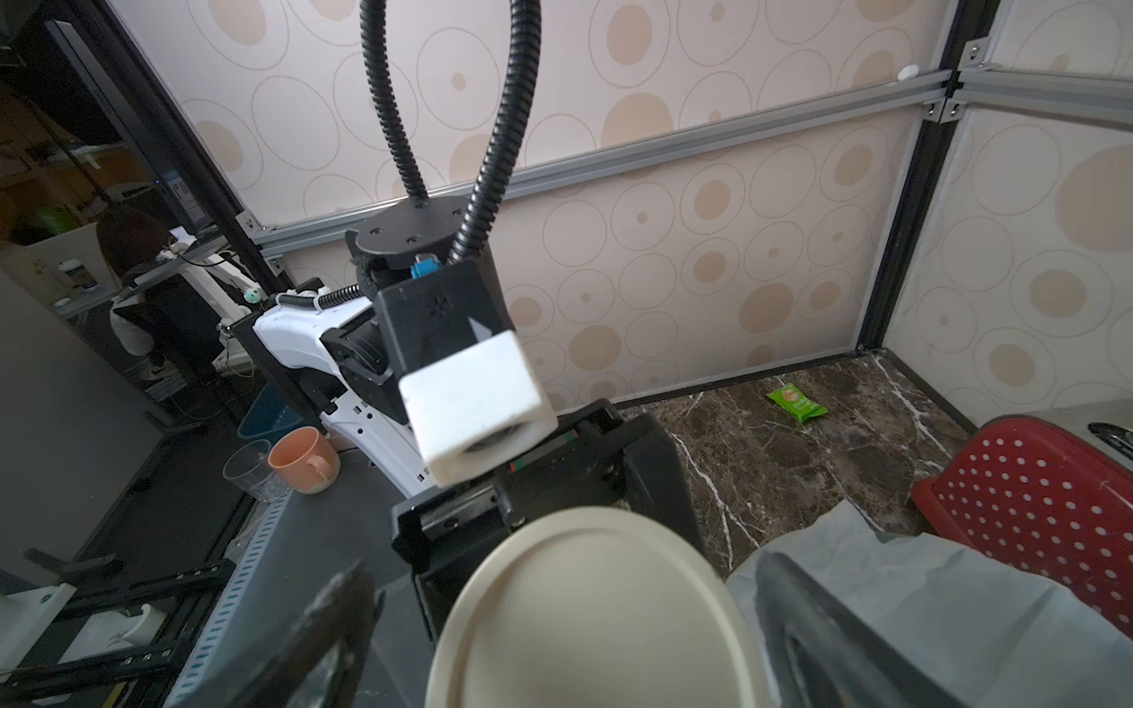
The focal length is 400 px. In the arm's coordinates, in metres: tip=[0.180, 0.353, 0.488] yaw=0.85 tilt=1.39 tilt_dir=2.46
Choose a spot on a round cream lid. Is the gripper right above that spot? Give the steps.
Round cream lid: pixel (595, 615)
Spot straight below the gripper: (567, 577)
Gap right in the picture ≈ 0.005 m
Gap up in the picture ≈ -0.006 m
Picture right, in the arm's axes = (cos(yaw), sin(yaw)) = (cos(0.85), sin(0.85)) = (0.660, 0.751)
Picture up, in the arm's axes = (-sin(yaw), cos(yaw)) = (-0.751, 0.660)
Move = gap right × picture right + gap up × picture up = 0.005 × (0.660, 0.751) + (-0.006) × (-0.751, 0.660) = (0.008, 0.000) m
Target = tip + move = (0.180, 0.353) + (0.008, 0.000) = (0.188, 0.353) m
Length of the move = √(0.008² + 0.000²) = 0.008 m
Lined up (within 0.02 m)? 0.008 < 0.02, so yes
